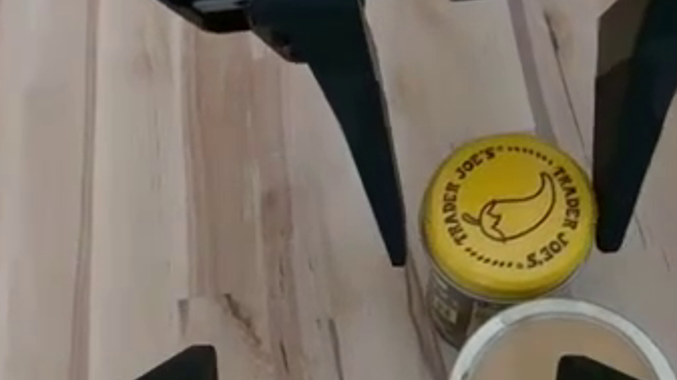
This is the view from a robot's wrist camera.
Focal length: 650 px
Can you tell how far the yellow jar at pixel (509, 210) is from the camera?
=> 183 millimeters
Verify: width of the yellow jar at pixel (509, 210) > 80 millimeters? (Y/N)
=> N
